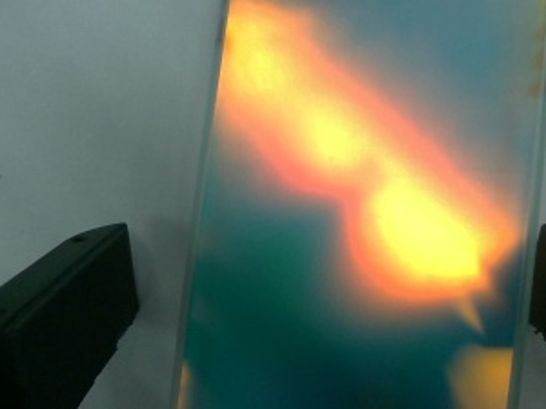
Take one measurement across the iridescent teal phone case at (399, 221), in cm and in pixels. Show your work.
Real span ≈ 7.0 cm
Opposite edges: (202, 203), (530, 233)
Span in the image = √((530 − 202)² + (233 − 203)²) = 329 px
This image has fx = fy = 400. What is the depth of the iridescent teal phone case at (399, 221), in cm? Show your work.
Depth = focal length × real span ÷ span in the image = 400 × 7.0 ÷ 329 = 8.5 cm
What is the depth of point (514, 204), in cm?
8.4
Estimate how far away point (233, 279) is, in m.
0.08
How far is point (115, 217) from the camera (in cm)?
9.5
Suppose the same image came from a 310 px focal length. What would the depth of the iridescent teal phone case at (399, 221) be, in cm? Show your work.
Depth = focal length × real span ÷ span in the image = 310 × 7.0 ÷ 329 = 6.6 cm
